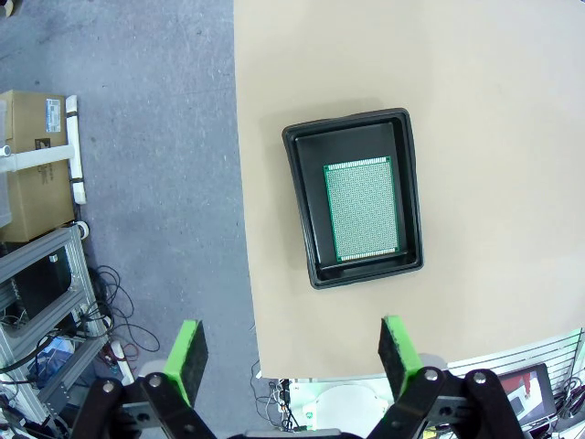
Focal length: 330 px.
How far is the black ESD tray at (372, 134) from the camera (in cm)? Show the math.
Actual size ≈ 13.3 cm
Edge pixels: (299, 208), (416, 187)
Size in pixels = √((416 − 299)² + (208 − 187)²) = 119 px
Distance = focal length × actual size / size in pixels = 330 × 13.3 / 119 = 36.9 cm
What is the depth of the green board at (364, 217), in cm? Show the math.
Actual size ≈ 11.9 cm
Edge pixels: (356, 161), (370, 256)
Size in pixels = √((370 − 356)² + (256 − 161)²) = 96 px
Distance = focal length × actual size / size in pixels = 330 × 11.9 / 96 = 40.9 cm
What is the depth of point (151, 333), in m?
1.503
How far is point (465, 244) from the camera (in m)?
0.398
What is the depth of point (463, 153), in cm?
36.5
